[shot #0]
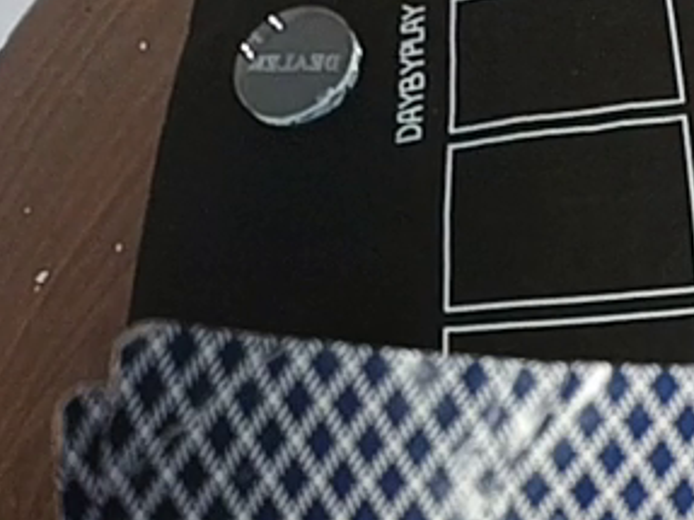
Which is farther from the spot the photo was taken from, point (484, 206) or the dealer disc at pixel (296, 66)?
the dealer disc at pixel (296, 66)
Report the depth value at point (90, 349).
38.0 cm
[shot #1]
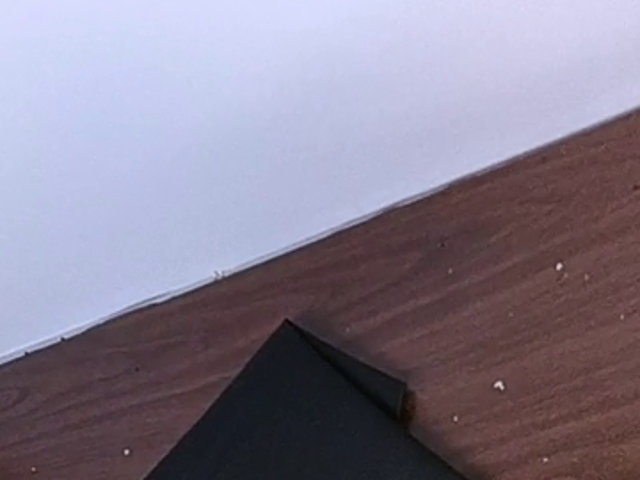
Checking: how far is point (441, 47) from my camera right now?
36.6 cm
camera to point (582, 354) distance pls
32.7 cm
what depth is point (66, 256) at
47.3 cm
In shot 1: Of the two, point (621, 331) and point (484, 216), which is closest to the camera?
point (621, 331)
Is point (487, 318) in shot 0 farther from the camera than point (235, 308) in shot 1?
no
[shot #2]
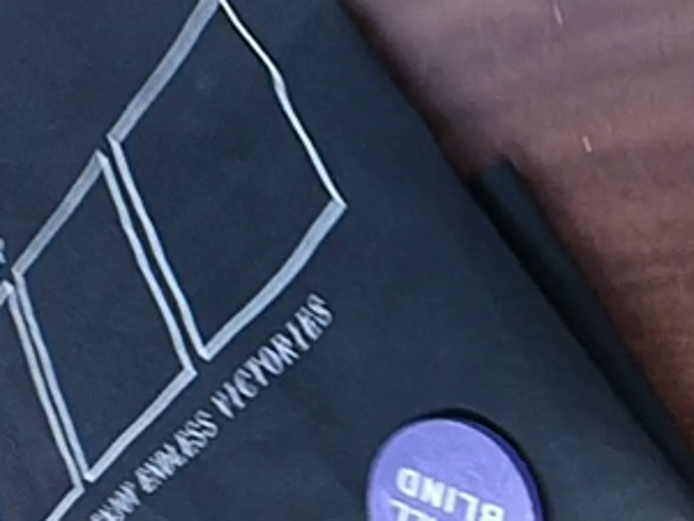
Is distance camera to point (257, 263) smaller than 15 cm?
no
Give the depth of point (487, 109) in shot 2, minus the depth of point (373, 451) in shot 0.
14.3 cm
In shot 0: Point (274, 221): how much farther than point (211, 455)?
29.4 cm
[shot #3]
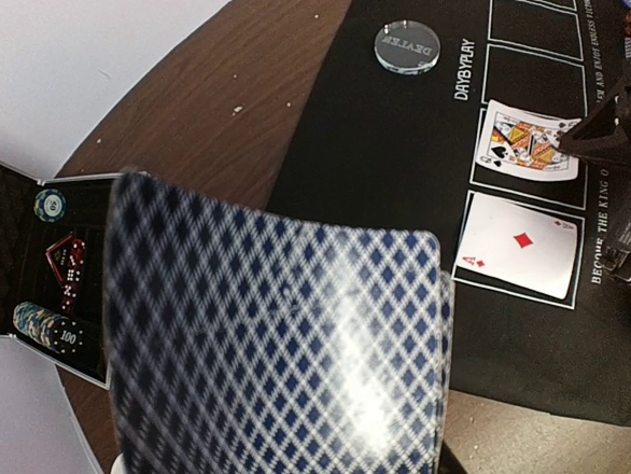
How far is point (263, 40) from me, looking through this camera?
35.8 cm
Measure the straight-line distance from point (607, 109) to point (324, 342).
26.8 cm
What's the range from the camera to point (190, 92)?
37.0 cm
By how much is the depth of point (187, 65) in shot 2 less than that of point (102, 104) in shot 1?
11.6 cm
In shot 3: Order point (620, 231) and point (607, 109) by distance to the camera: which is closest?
point (620, 231)
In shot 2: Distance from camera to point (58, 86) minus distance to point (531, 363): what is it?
13.6 cm
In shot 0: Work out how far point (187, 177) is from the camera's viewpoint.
38.1 cm
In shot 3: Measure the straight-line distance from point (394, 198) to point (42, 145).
46.1 cm
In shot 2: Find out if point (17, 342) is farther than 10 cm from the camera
yes
